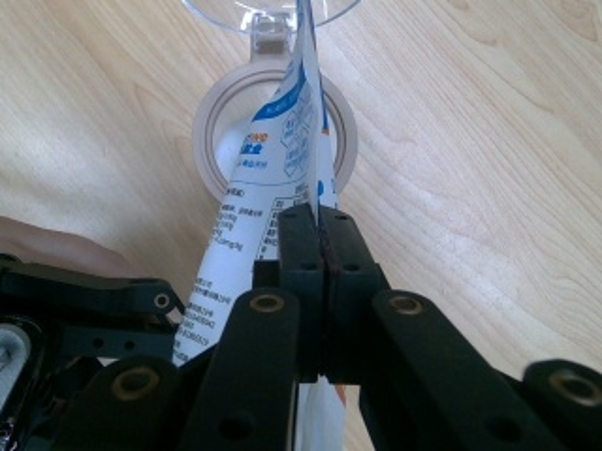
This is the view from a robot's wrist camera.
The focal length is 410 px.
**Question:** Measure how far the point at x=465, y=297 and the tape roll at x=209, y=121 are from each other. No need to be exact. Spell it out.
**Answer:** Twenty-two centimetres

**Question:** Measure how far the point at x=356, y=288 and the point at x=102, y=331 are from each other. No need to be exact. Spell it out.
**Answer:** Nine centimetres

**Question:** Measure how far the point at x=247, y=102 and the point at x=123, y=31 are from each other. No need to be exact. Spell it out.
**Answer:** Fifteen centimetres

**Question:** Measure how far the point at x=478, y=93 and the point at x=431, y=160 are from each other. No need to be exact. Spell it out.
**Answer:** Six centimetres

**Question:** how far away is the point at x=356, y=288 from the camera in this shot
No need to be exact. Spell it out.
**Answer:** Eight centimetres

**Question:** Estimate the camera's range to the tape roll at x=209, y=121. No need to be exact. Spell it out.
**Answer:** Nineteen centimetres

